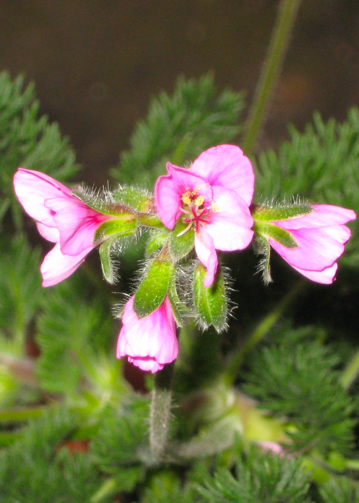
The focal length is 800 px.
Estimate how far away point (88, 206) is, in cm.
9.9
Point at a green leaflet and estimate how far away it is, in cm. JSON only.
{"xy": [210, 299], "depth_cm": 10.2}
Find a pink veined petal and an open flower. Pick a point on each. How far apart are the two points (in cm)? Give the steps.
Pink veined petal: at (318, 218), depth ≈ 10.1 cm
Open flower: at (210, 202), depth ≈ 10.0 cm
Offset in the image plane ≈ 1.4 cm
Depth offset = 10.1 - 10.0 = 0.1 cm
Straight-line distance = √(offset in the image plane² + depth offset²) = √(1.4² + 0.1²) = 1.4 cm
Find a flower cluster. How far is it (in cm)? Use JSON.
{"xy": [185, 228], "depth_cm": 10.2}
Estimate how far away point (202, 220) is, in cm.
10.1
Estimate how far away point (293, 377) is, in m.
0.154
